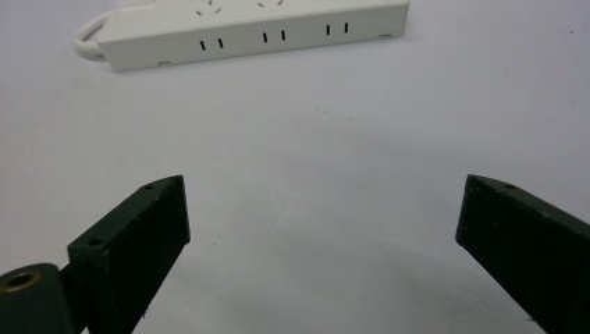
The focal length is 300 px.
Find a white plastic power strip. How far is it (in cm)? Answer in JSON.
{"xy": [159, 32], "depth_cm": 20.1}
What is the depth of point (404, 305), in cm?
11.1
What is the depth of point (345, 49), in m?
0.212
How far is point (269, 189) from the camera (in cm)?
14.6
